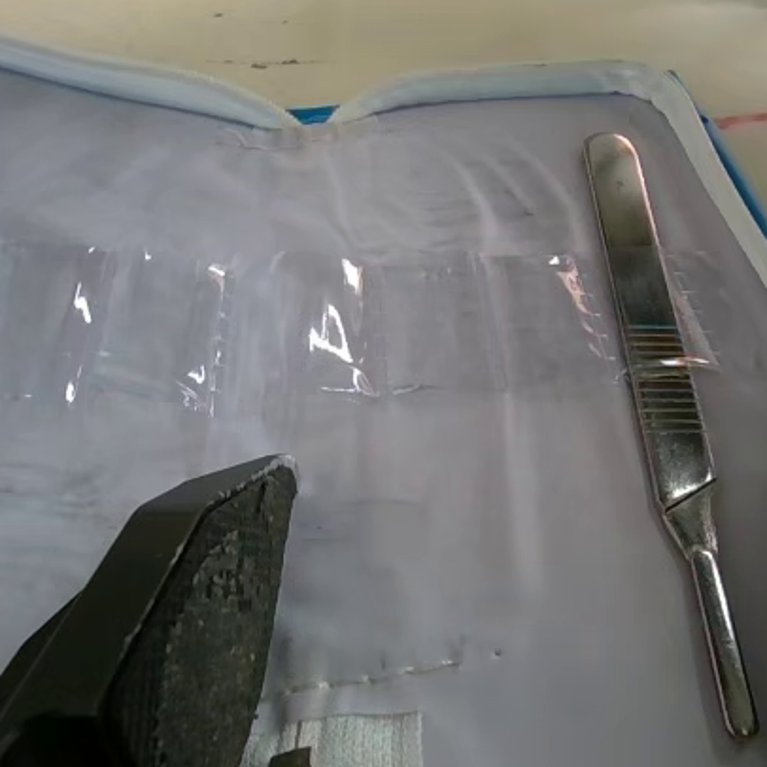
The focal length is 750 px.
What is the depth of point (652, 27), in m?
0.20
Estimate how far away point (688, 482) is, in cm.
9.8
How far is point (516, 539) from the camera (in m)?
0.09
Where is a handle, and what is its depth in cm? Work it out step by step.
Location: (739, 718)
Edge pixels: (698, 548), (745, 737)
Apparent size = √((745 − 698)² + (737 − 548)²) = 195 px
Actual size ≈ 2.2 cm
Depth = focal length × actual size / apparent size = 750 × 2.2 / 195 = 8.5 cm
